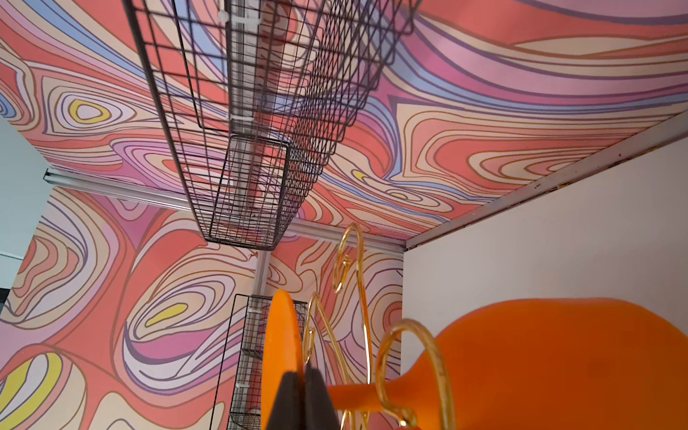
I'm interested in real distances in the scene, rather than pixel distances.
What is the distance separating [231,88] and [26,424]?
2.664 feet

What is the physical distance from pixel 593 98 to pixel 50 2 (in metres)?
0.626

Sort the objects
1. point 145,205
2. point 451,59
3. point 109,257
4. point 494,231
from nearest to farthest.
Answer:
point 451,59, point 494,231, point 109,257, point 145,205

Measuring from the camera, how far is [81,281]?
69.1 centimetres

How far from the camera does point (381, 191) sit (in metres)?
0.670

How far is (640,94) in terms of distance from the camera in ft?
1.245

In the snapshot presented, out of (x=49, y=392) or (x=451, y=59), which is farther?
(x=49, y=392)

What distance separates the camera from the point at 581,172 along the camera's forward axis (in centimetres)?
48.2

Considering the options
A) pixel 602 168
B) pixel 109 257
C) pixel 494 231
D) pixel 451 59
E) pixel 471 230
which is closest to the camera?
pixel 451 59

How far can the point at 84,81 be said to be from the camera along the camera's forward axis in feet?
1.432

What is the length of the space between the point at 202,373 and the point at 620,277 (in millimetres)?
766

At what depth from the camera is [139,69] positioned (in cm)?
40.6

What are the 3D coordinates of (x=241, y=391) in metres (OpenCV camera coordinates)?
(-0.239, 0.377, 0.716)

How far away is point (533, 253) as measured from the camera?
51.2 cm

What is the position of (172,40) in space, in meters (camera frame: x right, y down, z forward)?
(-0.212, -0.200, 0.361)

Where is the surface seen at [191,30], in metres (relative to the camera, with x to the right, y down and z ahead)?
(-0.178, -0.202, 0.346)

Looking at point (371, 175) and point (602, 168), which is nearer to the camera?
point (602, 168)

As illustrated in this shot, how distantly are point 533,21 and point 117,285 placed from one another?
88.7cm

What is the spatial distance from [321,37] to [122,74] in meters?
0.307

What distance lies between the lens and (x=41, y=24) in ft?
1.144

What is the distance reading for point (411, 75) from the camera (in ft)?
1.271

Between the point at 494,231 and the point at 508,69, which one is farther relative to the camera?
the point at 494,231

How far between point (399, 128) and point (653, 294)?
318mm
